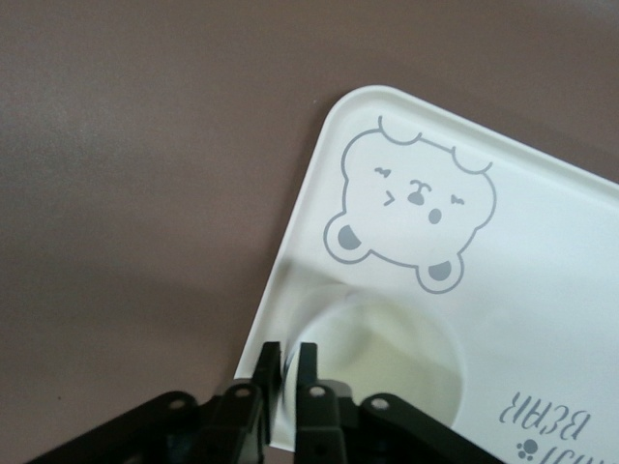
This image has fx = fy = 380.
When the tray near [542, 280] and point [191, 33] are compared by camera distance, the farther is the tray near [542, 280].
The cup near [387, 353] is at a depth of 220 mm.
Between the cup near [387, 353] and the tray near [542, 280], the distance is 117 mm.
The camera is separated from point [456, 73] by 228 mm.
